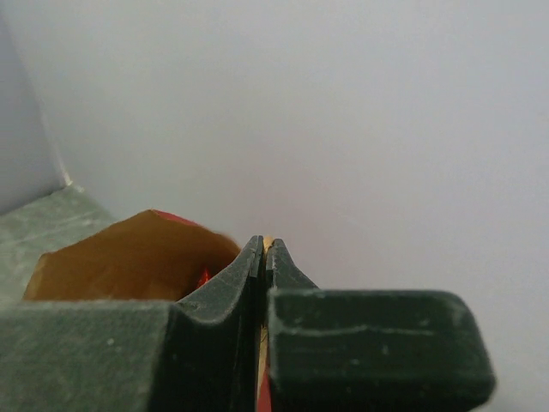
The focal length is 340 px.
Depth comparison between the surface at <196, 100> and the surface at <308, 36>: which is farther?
The surface at <196, 100>.

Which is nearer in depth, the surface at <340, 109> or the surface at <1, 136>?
The surface at <340, 109>.

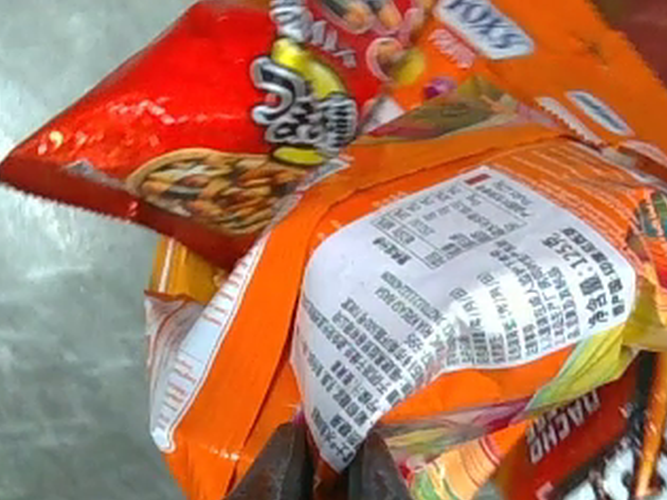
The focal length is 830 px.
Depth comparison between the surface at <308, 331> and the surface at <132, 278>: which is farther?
The surface at <132, 278>.

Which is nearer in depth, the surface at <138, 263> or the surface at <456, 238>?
The surface at <456, 238>.

